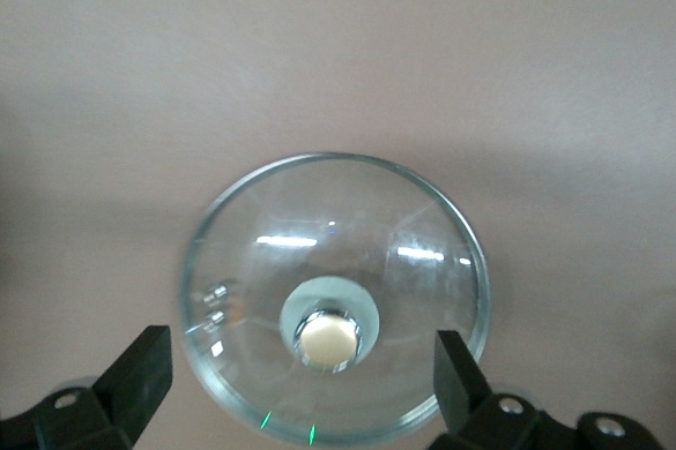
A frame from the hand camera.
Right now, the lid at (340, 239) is 182 millimetres from the gripper tips.
